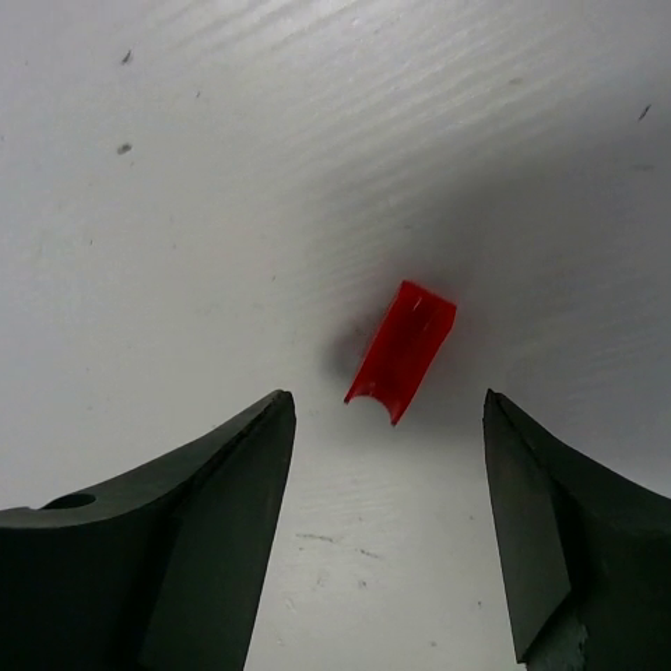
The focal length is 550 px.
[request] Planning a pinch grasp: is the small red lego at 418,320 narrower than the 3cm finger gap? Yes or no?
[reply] yes
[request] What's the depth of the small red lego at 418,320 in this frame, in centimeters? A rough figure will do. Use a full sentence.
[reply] The small red lego at 418,320 has a depth from the camera of 14cm.
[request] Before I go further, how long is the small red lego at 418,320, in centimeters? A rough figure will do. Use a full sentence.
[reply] Judging from the image, the small red lego at 418,320 is about 3cm long.
